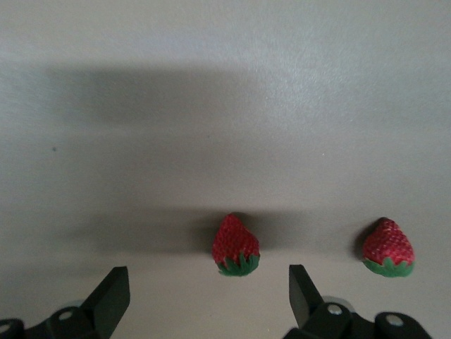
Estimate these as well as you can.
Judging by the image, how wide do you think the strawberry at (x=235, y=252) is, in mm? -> 29 millimetres
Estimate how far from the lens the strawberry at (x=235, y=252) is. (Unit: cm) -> 16.5 centimetres
